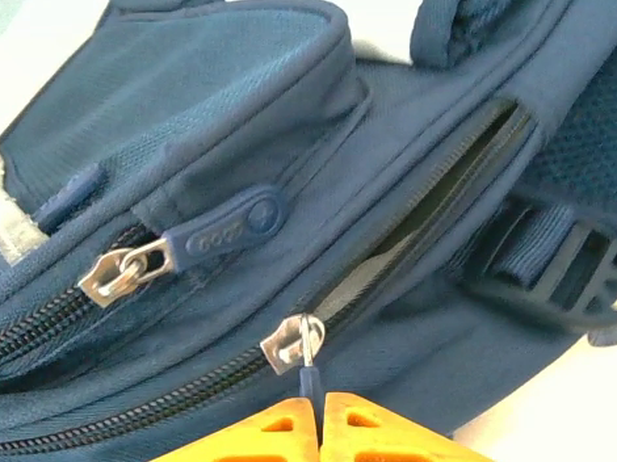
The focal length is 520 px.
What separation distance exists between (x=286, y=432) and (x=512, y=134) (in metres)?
0.10

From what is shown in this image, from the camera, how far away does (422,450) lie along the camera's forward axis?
0.234ft

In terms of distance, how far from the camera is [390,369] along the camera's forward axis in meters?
0.15

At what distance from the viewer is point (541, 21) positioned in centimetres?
14.1

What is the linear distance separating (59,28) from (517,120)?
1.300 ft

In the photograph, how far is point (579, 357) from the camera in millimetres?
210

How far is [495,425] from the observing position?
0.714 feet

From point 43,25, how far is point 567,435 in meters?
0.44

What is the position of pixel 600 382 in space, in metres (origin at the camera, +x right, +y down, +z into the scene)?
(0.118, 0.061, 0.204)

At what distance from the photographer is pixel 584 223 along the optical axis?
16.4 cm

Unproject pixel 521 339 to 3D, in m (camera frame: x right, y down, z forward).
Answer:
(0.071, 0.036, 0.170)

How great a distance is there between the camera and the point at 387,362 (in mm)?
153

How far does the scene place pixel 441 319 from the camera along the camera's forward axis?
0.532 ft

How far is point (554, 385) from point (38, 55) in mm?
429

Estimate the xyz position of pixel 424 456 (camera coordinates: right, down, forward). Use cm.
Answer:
(1.6, 3.1, 7.0)

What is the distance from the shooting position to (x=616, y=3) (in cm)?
14.6

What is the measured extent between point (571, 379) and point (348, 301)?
132 mm
